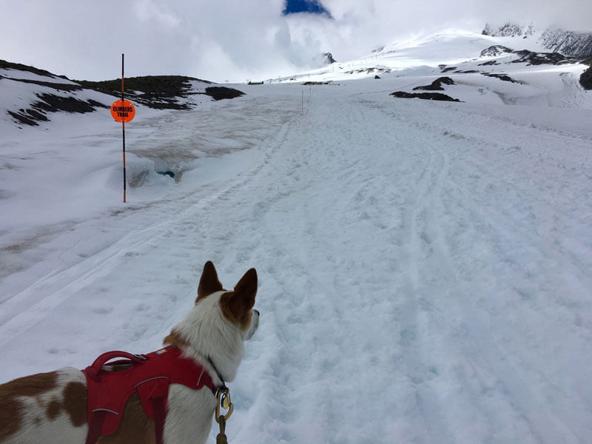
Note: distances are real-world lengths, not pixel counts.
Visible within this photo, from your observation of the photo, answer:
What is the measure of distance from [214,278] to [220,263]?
8.90ft

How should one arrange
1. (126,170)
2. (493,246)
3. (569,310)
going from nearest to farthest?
(569,310) → (493,246) → (126,170)

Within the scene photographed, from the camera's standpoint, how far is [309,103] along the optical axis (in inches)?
1212

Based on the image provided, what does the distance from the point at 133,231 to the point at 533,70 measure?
87287 millimetres

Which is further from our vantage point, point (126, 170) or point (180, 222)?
point (126, 170)

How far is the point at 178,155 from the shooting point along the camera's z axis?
10.9 metres

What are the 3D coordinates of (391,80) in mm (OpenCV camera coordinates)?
(19053, -28175, 59344)

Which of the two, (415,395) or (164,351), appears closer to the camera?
(164,351)

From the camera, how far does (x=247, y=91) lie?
45.7m

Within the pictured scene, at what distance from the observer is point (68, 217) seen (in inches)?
231

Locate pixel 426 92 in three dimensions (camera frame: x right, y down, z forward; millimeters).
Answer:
(14632, -14466, 33438)

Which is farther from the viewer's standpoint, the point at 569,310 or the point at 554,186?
the point at 554,186

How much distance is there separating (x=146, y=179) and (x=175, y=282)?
18.9 feet

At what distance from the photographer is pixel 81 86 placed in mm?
20734

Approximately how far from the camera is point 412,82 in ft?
175

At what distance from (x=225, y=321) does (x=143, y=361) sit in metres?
0.55

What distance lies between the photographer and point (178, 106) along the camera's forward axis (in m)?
26.2

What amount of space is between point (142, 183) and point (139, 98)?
20.8 meters

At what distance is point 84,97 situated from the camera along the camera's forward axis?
18438 millimetres

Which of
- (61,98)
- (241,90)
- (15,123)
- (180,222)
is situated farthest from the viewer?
(241,90)

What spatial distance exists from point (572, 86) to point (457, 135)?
50.8 m

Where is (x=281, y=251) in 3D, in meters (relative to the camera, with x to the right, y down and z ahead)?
(-0.26, 0.54, 5.36)

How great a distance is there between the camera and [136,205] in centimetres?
707
